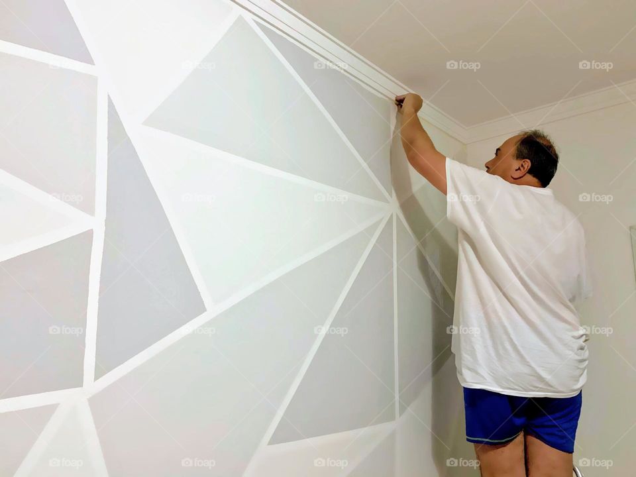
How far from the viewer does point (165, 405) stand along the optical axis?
106 centimetres

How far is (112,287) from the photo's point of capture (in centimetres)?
100

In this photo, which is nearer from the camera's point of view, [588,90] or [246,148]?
[246,148]

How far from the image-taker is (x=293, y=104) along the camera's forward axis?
59.2 inches

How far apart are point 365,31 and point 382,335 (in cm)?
112

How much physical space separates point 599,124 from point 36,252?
2.26 metres

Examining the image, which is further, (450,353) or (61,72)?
(450,353)

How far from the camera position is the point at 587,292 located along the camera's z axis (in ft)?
5.68

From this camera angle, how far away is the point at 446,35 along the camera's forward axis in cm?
164

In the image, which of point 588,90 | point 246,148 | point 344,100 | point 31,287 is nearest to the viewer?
point 31,287

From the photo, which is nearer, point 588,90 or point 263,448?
point 263,448

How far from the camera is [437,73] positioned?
74.7 inches

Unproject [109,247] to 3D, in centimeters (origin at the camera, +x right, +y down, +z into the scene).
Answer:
(-47, 2, 101)

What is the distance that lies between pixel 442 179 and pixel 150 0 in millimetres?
1058

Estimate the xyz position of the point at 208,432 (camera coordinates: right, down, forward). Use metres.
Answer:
(-0.27, 0.49, 1.13)

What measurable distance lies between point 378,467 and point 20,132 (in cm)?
147

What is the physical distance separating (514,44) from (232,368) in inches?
59.8

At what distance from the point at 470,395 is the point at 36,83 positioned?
5.15ft

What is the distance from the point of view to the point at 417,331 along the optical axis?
190 cm

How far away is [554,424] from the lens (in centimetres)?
156

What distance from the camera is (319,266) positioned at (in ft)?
4.90

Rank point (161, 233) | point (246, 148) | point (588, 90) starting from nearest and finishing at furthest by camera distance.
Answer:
point (161, 233), point (246, 148), point (588, 90)

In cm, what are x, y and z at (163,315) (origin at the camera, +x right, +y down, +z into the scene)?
(-37, 19, 109)
